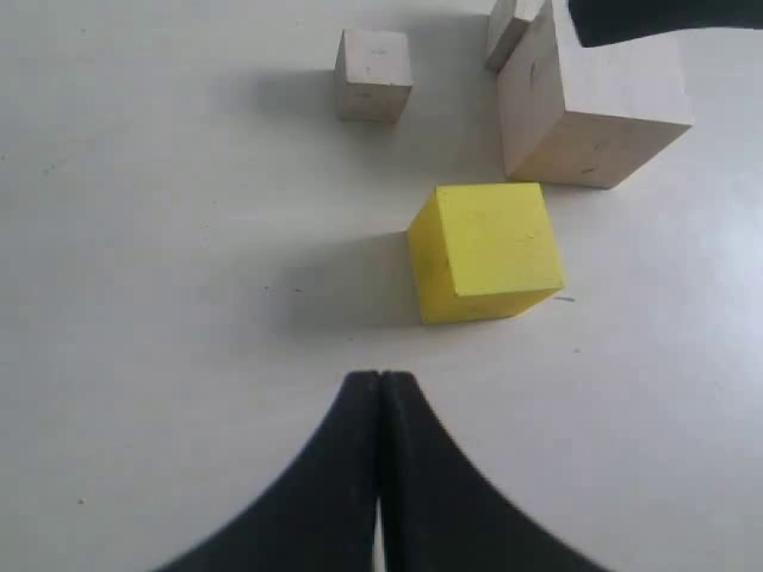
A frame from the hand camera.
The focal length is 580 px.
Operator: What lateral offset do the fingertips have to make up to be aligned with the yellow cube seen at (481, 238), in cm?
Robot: It comes to 4.9 cm to the right.
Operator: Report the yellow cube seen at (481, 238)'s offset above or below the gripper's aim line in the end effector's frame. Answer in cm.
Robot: The gripper's vertical error to the yellow cube seen at (481, 238), expressed in its own frame, is 2.2 cm down.
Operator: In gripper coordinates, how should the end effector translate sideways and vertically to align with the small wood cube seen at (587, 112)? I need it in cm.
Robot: Move 11.0 cm to the right and 3.5 cm up.
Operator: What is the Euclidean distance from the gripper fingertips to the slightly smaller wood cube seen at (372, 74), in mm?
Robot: I'd put it at 265 mm.
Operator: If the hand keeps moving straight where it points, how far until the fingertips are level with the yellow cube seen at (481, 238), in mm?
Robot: Around 179 mm to go.
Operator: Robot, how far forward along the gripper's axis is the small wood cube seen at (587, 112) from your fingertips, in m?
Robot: About 0.223 m along the axis.
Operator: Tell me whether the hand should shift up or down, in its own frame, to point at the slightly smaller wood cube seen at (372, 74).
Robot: Go up.
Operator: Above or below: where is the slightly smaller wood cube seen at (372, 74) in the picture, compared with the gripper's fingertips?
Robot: The slightly smaller wood cube seen at (372, 74) appears above the gripper's fingertips in the picture.
